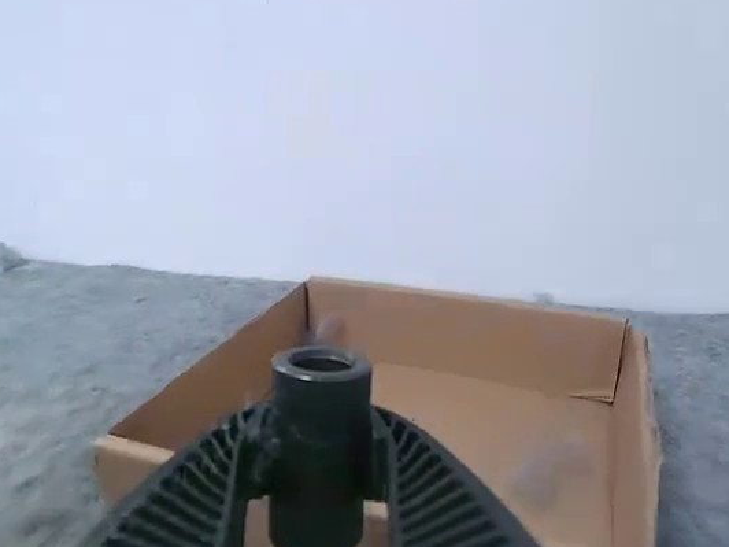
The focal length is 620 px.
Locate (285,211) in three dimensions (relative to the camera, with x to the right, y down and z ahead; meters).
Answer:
(-0.054, -0.042, 0.426)

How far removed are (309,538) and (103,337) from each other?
0.28 metres

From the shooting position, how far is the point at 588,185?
37.3cm

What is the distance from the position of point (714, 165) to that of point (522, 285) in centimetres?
12.7

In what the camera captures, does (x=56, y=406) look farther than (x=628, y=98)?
No

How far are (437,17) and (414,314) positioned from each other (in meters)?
0.18

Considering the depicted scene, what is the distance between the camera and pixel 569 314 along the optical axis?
282 mm

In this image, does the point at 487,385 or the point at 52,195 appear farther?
the point at 52,195

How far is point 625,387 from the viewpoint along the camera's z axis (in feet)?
0.87

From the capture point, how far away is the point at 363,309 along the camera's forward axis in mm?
311

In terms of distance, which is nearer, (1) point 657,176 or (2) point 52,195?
(1) point 657,176

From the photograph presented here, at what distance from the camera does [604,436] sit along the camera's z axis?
0.27 metres

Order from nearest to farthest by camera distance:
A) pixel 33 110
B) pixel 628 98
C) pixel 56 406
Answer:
pixel 56 406 < pixel 628 98 < pixel 33 110

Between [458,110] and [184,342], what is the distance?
0.21 meters

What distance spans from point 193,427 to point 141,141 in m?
0.26

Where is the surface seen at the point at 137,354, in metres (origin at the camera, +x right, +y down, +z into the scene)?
(-0.125, 0.045, 0.339)

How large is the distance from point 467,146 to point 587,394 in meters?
0.17

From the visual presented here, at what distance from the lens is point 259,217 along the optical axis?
0.43m

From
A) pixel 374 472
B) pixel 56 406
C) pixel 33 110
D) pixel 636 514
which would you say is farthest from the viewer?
pixel 33 110

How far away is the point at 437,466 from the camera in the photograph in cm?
9.8

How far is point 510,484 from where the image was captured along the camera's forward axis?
0.23 m

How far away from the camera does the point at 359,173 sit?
0.40 meters

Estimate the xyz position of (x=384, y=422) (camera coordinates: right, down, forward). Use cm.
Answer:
(0.4, 2.7, 11.3)
